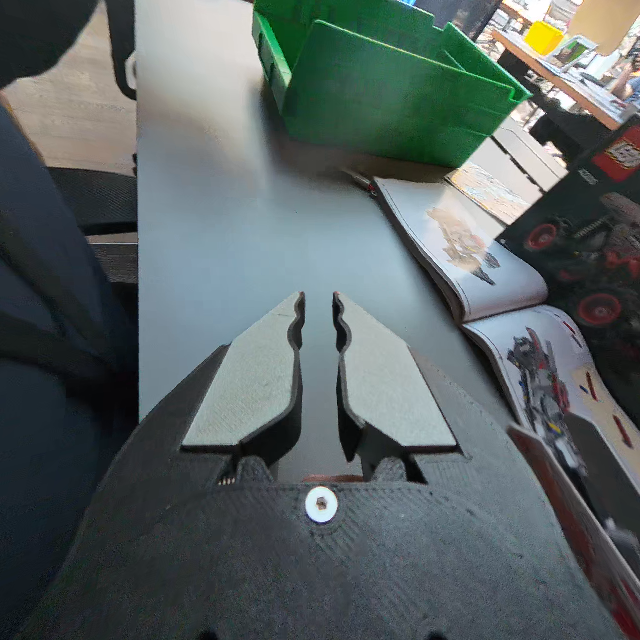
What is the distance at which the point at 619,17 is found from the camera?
1259mm

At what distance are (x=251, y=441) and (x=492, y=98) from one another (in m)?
0.434

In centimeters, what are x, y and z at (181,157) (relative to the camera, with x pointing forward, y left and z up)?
(24.5, 12.6, 14.8)

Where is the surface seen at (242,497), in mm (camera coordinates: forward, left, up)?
(51, 15, -34)

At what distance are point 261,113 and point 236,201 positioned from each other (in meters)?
0.166

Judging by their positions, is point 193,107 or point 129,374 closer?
point 129,374

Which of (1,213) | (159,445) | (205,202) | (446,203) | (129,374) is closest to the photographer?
(159,445)

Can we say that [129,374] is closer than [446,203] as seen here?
Yes

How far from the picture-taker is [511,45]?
1570 millimetres

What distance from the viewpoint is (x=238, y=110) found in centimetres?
31.1

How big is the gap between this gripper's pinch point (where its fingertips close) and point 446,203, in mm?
280

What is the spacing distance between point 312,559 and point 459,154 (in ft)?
1.549

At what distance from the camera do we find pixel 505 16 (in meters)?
4.041

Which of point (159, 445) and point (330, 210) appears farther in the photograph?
point (330, 210)

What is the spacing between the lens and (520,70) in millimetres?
1680

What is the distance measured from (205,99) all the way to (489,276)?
359mm

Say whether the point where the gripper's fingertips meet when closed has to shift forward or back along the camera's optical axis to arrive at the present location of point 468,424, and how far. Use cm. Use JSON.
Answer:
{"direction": "back", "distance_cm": 8.4}

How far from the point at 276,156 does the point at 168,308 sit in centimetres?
21.1

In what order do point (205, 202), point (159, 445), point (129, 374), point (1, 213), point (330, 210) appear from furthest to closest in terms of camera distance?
point (330, 210)
point (205, 202)
point (129, 374)
point (1, 213)
point (159, 445)

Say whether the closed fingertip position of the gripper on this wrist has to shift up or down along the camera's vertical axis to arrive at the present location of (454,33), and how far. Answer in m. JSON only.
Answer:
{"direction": "up", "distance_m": 0.415}

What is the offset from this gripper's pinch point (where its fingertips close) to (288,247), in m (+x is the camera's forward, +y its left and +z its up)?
(0.076, 0.026, 0.048)

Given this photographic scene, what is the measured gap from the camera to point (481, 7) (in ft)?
3.496

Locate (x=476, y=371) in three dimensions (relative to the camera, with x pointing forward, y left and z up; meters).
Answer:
(0.220, -0.128, -0.042)

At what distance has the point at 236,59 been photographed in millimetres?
374

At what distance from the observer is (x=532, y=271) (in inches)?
11.17

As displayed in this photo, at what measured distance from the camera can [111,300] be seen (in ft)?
0.642

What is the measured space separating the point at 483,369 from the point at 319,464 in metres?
0.158
